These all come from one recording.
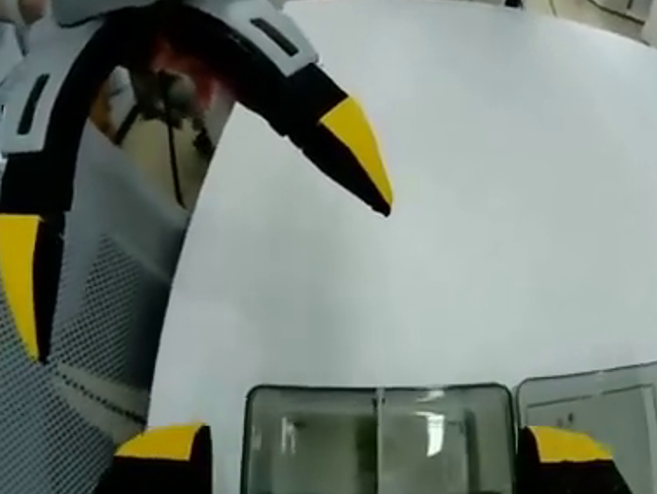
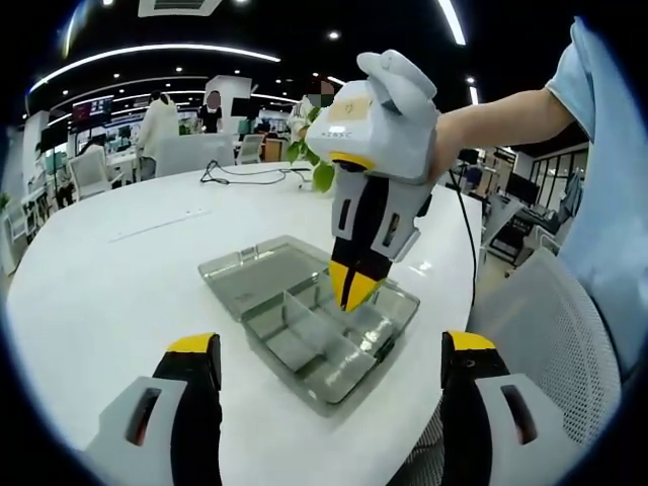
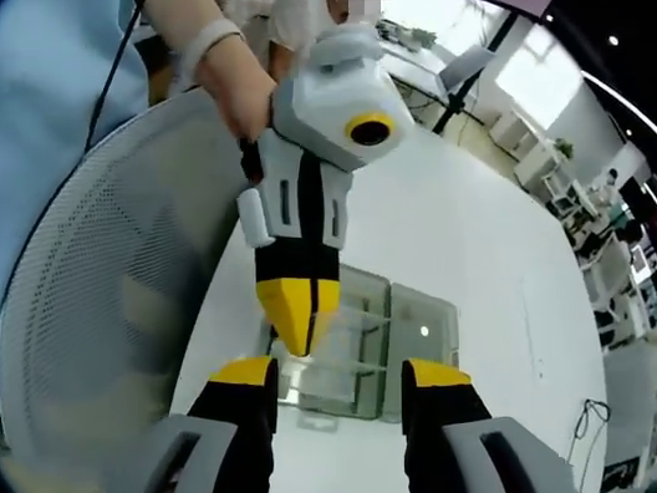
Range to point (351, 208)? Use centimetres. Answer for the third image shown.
~42 cm.
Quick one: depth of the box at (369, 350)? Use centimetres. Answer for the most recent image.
~28 cm.
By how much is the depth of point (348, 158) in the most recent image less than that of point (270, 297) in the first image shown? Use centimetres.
6 cm.
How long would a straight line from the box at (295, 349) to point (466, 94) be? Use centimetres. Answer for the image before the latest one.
~525 cm.
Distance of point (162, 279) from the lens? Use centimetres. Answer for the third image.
~24 cm.
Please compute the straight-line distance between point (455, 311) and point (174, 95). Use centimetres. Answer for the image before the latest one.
~700 cm.
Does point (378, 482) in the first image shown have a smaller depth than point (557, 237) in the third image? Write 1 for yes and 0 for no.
1
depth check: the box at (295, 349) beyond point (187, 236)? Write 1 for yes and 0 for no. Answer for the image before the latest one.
0
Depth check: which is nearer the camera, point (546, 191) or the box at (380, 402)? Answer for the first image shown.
The box at (380, 402).
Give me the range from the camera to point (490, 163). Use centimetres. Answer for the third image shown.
~290 cm.
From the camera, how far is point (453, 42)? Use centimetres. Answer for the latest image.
~306 cm.
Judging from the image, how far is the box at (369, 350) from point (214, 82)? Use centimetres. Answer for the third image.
~31 cm.
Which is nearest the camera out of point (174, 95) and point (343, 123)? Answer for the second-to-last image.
Point (343, 123).
